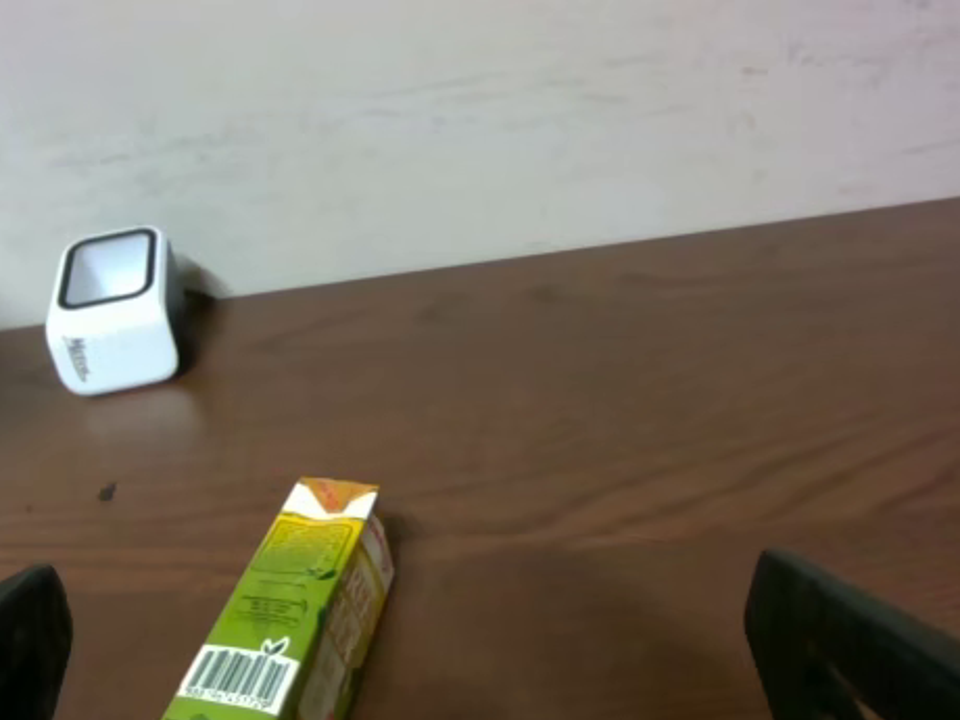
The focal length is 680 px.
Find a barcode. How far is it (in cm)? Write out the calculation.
Location: (236, 677)
Edge pixels: (233, 703), (243, 650)
Size in the image = √((243 - 233)² + (703 - 650)²) = 54 px
True size ≈ 1.7 cm
Distance = focal length · true size / size in the image = 680 · 1.7 / 54 = 21.4 cm
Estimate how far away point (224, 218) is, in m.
0.59
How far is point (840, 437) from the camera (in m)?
0.35
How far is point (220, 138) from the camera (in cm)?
55.9
